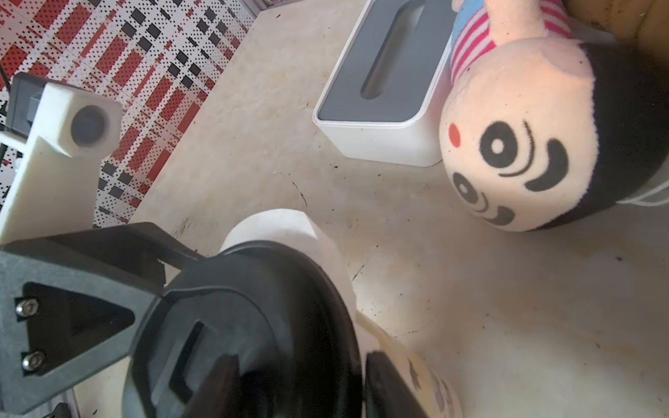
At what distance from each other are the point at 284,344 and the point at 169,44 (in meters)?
0.728

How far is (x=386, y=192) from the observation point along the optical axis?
0.322 metres

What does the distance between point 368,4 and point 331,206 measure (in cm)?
20.7

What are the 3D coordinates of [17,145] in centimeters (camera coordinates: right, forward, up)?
(-15.1, 14.4, 2.8)

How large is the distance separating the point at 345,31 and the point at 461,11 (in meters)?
0.250

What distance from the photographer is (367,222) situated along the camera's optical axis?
1.048 ft

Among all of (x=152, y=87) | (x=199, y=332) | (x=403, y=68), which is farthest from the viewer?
(x=152, y=87)

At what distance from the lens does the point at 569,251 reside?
233mm

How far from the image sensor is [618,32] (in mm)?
221

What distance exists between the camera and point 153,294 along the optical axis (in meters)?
0.128

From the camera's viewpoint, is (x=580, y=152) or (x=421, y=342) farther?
(x=421, y=342)

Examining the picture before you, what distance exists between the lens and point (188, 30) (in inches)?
26.10

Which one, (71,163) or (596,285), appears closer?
(71,163)

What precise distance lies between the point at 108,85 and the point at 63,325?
1.959 feet

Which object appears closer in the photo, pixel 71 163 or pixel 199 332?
pixel 199 332

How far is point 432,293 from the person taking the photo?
0.264 m

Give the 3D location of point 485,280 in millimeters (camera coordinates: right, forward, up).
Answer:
(102, 250, -45)

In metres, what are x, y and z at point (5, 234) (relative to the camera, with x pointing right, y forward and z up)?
(-0.145, 0.135, -0.011)

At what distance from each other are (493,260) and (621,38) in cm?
14.9

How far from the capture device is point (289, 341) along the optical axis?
0.296 ft

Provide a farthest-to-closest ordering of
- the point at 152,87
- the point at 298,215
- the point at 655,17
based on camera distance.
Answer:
the point at 152,87 > the point at 655,17 > the point at 298,215

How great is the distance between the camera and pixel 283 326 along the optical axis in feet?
0.301

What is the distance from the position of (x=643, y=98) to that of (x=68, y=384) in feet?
0.895
